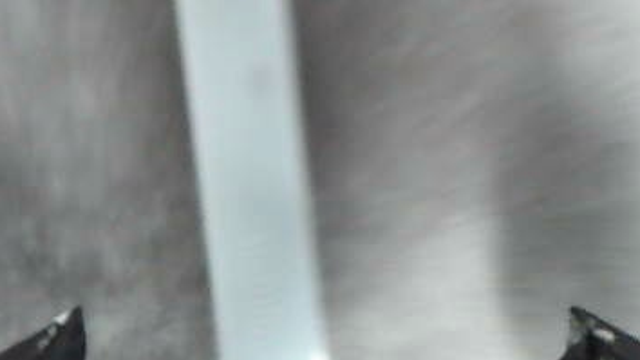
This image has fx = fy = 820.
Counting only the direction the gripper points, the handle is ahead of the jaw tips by 0.036 meters.
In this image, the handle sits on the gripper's left.
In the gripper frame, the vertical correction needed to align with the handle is 0.030 meters up.
